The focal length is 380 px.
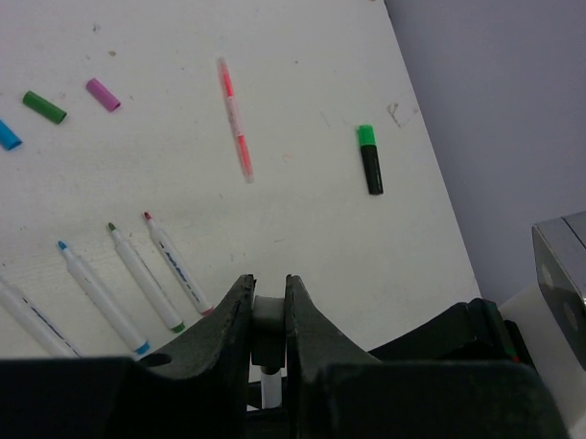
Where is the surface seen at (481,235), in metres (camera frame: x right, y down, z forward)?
(0.354, 0.030, 0.692)

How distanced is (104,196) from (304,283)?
0.229 m

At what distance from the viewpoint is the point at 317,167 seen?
1.620 ft

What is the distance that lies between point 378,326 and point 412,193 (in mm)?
236

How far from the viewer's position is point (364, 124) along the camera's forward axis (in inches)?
22.86

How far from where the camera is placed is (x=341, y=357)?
0.074 metres

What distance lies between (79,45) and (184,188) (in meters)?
0.162

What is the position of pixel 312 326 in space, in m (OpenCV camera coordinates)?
(0.005, 0.027, 0.094)

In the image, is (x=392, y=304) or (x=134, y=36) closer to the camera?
(x=134, y=36)

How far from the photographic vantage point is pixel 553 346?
137mm

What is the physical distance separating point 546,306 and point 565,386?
0.099 feet

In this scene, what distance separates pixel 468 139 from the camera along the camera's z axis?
689 mm

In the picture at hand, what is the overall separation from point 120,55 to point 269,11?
0.773ft

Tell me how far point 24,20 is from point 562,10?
0.699 m

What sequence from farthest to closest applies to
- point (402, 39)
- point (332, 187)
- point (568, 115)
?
point (402, 39) → point (568, 115) → point (332, 187)

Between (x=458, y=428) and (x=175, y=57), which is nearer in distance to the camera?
(x=458, y=428)

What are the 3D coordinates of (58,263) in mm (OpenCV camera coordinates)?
(-186, 35, 294)

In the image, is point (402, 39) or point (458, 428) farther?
point (402, 39)

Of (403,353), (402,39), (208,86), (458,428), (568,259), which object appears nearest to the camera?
(458,428)

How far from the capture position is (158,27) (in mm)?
404

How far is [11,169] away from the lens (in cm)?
29.2

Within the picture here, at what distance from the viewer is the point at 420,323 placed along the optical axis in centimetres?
54.1

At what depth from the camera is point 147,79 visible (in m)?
0.380
